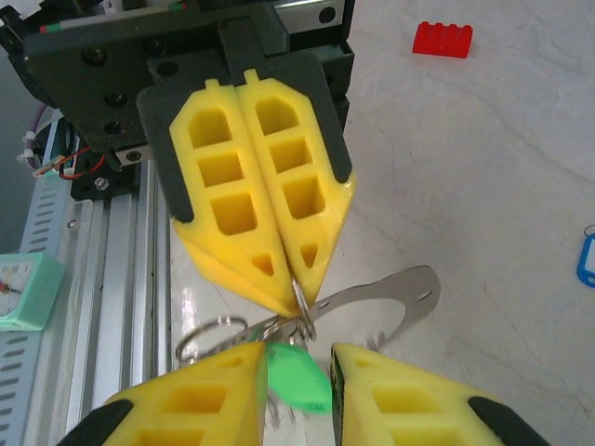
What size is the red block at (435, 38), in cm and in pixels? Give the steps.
Real span: about 6.2 cm
Edges: (416, 36), (470, 42)
Apparent span = sqrt((470 - 416)^2 + (42 - 36)^2) = 54 px
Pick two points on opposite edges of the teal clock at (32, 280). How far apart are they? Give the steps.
Real span: about 6.4 cm
Edges: (32, 253), (32, 330)
Apparent span = 330 - 253 = 77 px
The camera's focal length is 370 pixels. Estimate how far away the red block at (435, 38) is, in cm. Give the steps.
Distance from the camera = focal length * real span / apparent span = 370 * 6.2 / 54 = 42.5 cm
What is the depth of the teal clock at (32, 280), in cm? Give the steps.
Distance from the camera = focal length * real span / apparent span = 370 * 6.4 / 77 = 30.8 cm
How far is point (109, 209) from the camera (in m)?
0.38
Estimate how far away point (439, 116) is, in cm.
38.9
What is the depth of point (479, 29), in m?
0.46
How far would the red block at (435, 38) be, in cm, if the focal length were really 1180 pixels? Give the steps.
Distance from the camera = focal length * real span / apparent span = 1180 * 6.2 / 54 = 135.5 cm
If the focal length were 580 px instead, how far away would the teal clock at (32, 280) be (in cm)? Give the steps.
Distance from the camera = focal length * real span / apparent span = 580 * 6.4 / 77 = 48.2 cm
